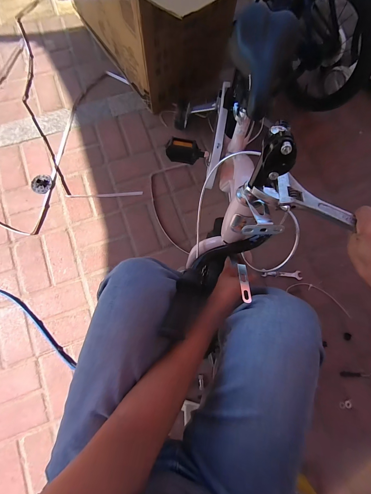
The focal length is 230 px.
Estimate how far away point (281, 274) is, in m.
0.845
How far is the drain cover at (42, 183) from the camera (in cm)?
88.0
